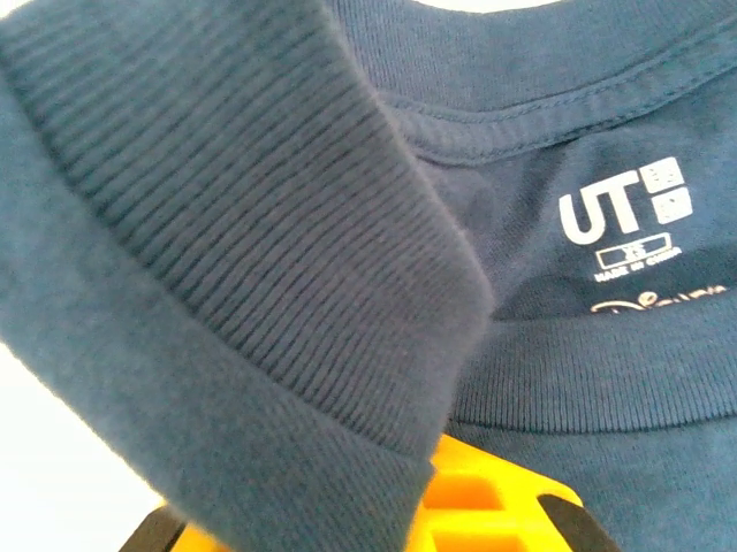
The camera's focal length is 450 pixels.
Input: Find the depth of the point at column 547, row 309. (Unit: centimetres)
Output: ~13.2 centimetres
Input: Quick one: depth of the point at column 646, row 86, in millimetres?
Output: ~124 millimetres
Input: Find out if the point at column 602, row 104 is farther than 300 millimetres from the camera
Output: no
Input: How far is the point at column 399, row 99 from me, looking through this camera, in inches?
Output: ~5.3 inches
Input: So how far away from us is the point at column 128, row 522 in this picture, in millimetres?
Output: ~190 millimetres
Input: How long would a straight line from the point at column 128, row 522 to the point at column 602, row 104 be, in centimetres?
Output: ~23.5 centimetres
